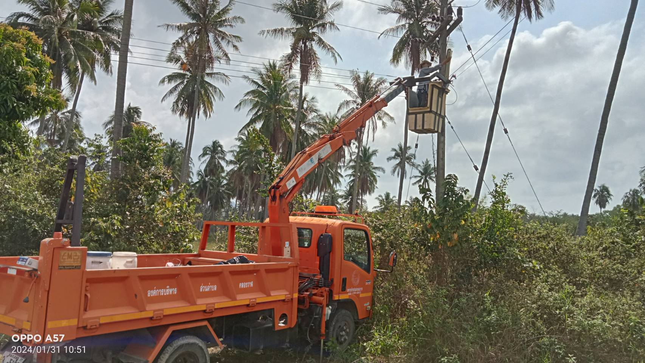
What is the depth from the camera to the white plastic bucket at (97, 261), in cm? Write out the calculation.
Opposite edges: (86, 259), (111, 259)
True size across the view: about 27.1 cm
Apparent size = 111 - 86 = 25 px
Focal length: about 430 px
Depth = focal length * true size / apparent size = 430 * 27.1 / 25 = 466.1 cm
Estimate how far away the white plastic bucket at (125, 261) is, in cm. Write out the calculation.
Opposite edges: (111, 260), (137, 260)
True size across the view: about 31.0 cm
Apparent size = 137 - 111 = 26 px
Depth = focal length * true size / apparent size = 430 * 31.0 / 26 = 512.7 cm
